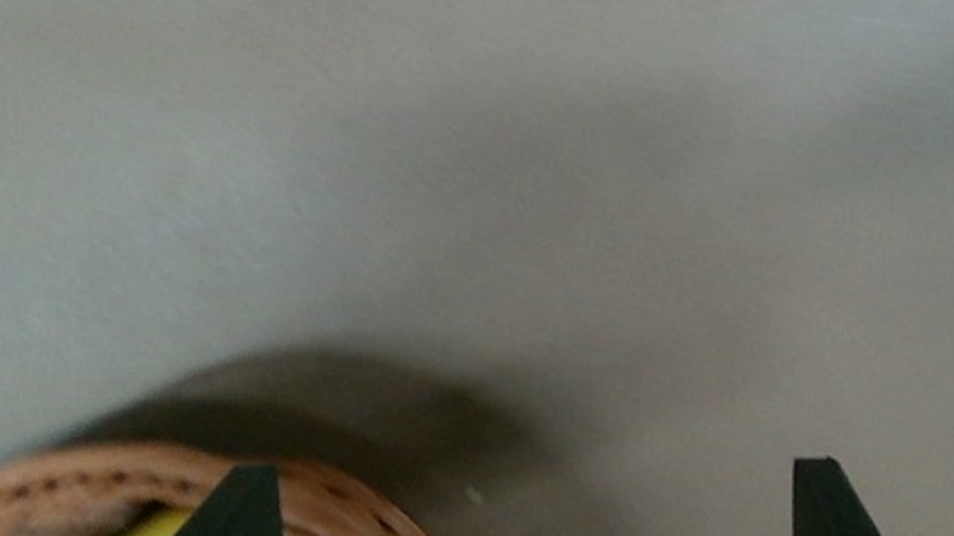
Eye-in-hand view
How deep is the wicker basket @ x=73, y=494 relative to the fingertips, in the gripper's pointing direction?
10.8 cm
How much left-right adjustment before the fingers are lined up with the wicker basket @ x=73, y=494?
Left by 15.5 cm
